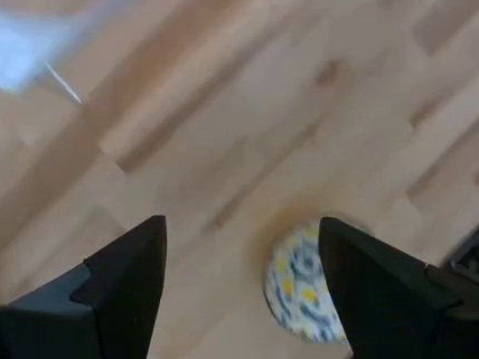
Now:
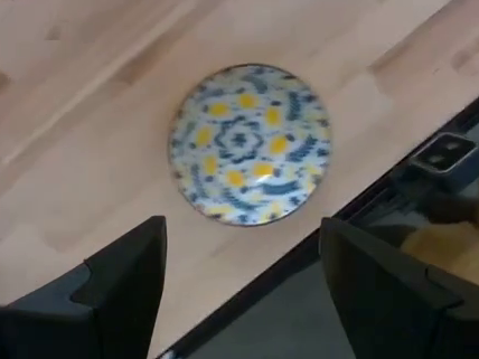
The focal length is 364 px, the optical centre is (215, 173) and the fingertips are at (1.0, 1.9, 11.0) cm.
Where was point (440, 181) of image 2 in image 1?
out of view
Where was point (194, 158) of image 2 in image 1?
[276, 282]
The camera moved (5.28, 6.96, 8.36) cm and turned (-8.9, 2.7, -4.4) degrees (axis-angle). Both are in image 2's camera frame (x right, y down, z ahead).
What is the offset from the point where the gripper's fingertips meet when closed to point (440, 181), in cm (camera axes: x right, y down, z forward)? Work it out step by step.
Match in image 1: out of view, so can't triangulate
Depth by eye ≈ 30.6 cm
Right of the camera ≈ 19.1 cm
Down from the camera ≈ 0.7 cm
Offset = (right, down, depth) - fingertips = (19.1, 0.7, 30.6) - (1.0, 1.9, 11.0) = (18.1, -1.2, 19.6) cm
Between the fingers? no
